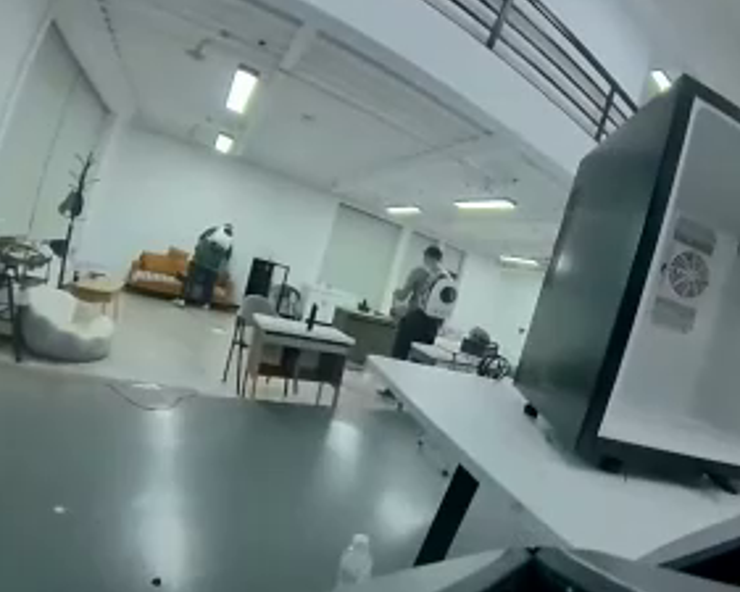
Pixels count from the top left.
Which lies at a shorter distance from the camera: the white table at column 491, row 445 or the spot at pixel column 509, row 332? The white table at column 491, row 445 is closer to the camera.
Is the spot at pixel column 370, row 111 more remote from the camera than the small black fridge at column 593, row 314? yes
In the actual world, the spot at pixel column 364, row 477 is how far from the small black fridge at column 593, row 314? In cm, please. 171.9 cm
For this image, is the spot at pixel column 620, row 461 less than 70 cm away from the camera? yes
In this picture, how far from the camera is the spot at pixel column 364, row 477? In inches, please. 73.3 in from the camera.
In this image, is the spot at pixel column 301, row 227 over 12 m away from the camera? no
